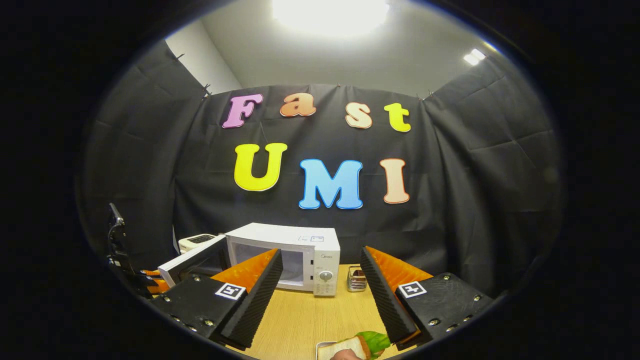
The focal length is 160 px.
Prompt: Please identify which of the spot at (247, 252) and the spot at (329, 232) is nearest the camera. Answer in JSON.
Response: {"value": "spot at (247, 252)"}

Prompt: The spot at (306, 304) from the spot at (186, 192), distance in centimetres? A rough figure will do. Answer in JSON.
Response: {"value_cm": 103}

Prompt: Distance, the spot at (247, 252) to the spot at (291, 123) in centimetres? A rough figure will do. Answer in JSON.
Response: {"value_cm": 81}

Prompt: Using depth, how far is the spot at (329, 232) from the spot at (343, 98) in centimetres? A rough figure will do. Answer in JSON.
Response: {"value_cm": 95}

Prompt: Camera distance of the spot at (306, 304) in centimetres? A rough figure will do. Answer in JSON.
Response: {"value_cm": 38}

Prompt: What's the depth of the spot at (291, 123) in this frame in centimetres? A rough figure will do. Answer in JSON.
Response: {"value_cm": 90}

